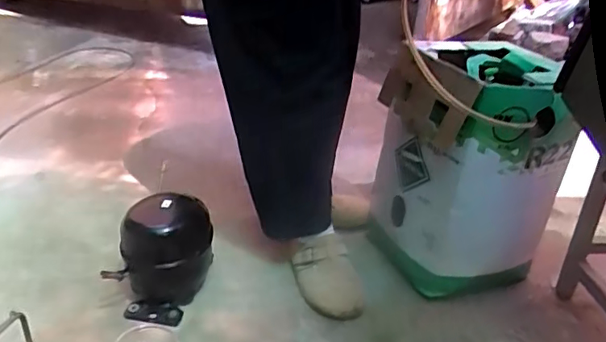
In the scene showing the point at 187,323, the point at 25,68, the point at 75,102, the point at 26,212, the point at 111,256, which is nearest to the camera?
the point at 187,323

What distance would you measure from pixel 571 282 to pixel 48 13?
1.978m

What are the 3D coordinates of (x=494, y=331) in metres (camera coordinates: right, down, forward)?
(0.318, 0.266, 0.944)

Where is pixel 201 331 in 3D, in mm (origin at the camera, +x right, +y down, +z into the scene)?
(-167, 264, 933)

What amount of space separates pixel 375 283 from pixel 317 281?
13.4 centimetres

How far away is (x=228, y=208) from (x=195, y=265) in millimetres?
316

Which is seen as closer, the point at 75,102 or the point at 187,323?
the point at 187,323

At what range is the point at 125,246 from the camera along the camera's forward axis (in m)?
0.923

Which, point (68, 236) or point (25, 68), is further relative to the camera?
point (25, 68)

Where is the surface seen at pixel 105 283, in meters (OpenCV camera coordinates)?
(-0.345, 0.197, 0.995)

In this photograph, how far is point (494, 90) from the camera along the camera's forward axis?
86.7cm

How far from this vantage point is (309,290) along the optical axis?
100.4 cm

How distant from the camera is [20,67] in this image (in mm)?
1728

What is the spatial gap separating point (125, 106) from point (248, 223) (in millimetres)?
600

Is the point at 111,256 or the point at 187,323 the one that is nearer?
the point at 187,323

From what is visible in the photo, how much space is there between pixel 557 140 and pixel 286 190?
466mm

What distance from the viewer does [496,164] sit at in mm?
917

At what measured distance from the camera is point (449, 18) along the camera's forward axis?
6.197 feet

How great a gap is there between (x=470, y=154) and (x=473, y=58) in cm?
22.5

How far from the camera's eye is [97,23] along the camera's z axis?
230.6cm

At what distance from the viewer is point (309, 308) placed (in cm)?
99.1

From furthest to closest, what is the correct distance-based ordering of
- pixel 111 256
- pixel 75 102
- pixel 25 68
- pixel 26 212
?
pixel 25 68
pixel 75 102
pixel 26 212
pixel 111 256

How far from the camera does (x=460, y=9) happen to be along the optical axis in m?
1.950
